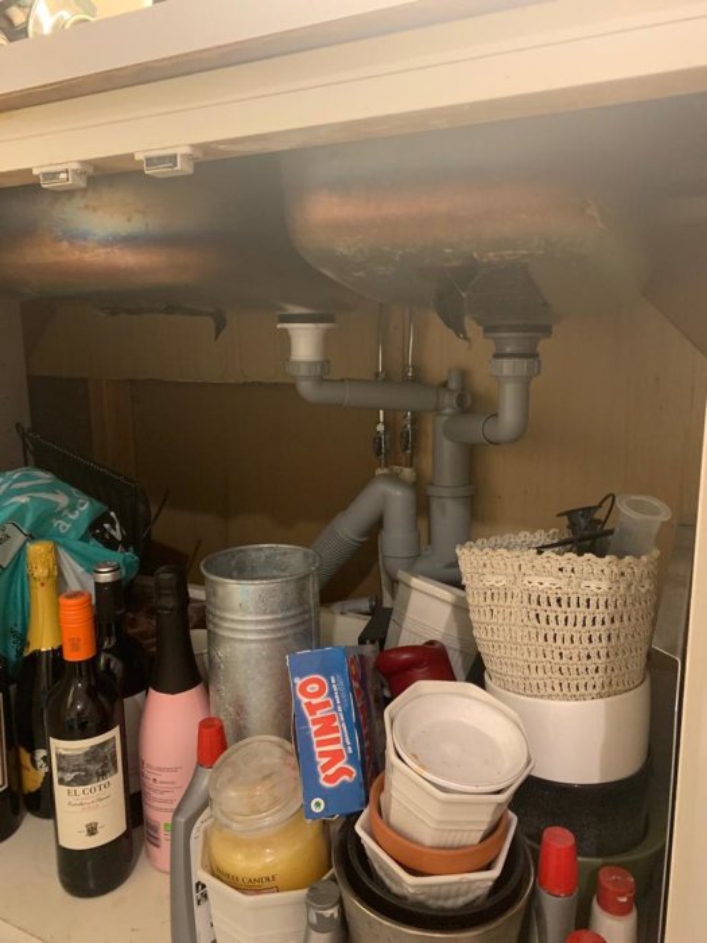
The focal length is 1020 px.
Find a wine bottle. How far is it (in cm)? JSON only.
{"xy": [170, 717], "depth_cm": 103.6}
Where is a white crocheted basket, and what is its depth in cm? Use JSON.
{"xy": [559, 617], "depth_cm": 87.2}
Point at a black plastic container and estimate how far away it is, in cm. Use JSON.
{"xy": [422, 912], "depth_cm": 77.9}
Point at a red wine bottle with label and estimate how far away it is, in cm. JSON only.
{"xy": [86, 761], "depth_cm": 97.3}
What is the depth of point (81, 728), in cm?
97.9
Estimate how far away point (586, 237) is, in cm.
89.9
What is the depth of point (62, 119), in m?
0.854
